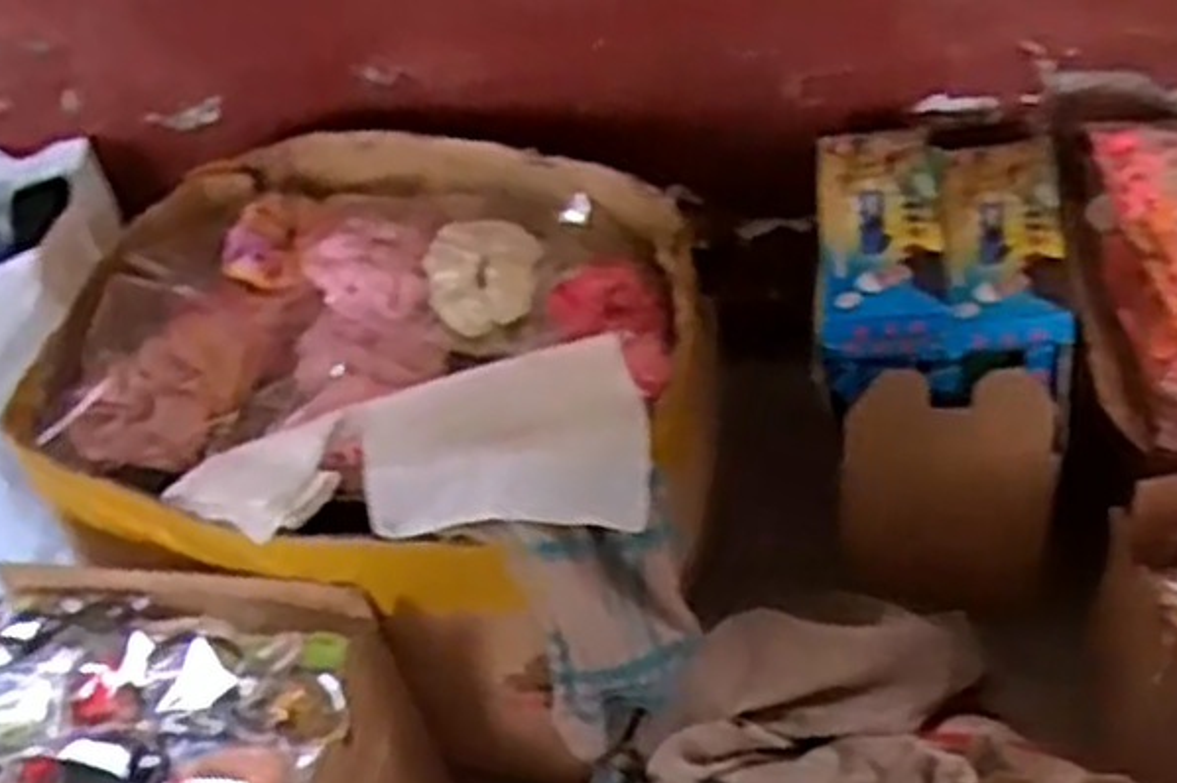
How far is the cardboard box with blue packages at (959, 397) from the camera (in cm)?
90.9
